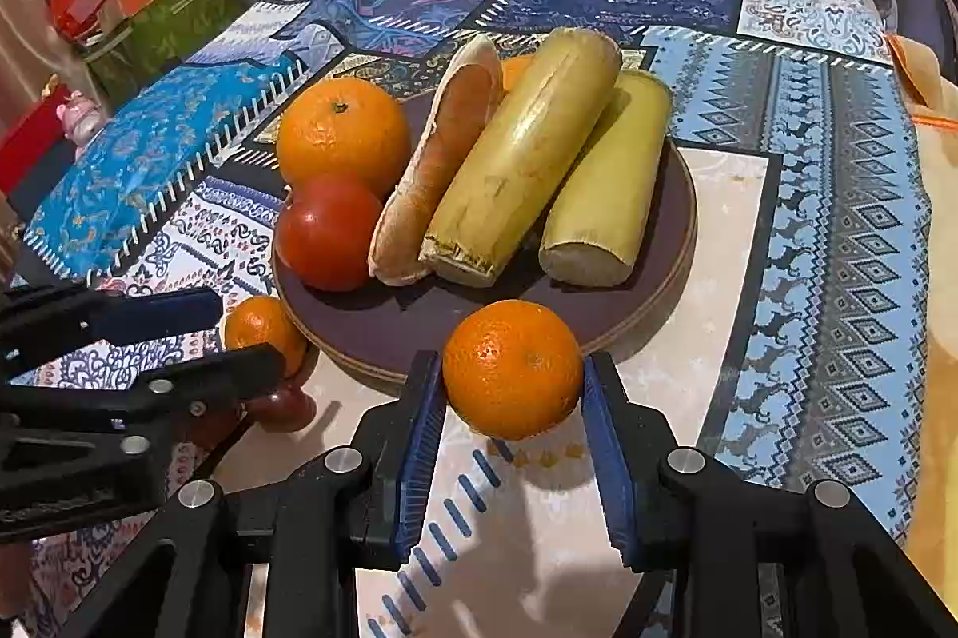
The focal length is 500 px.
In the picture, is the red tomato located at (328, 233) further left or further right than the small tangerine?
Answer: left
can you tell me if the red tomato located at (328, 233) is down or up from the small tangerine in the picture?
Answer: up
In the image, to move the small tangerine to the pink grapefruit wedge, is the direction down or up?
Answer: up
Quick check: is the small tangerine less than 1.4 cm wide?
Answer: no
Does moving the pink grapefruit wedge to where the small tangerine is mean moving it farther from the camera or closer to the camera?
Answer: closer
